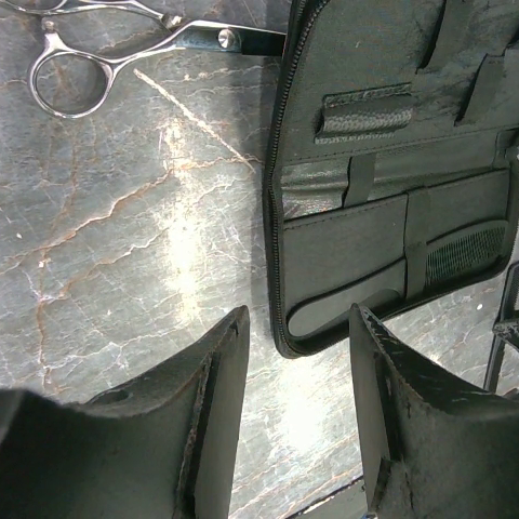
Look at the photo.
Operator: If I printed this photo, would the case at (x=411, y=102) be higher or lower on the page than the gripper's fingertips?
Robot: higher
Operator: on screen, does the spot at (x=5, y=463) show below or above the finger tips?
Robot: below
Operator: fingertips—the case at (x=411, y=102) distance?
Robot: 13.4cm
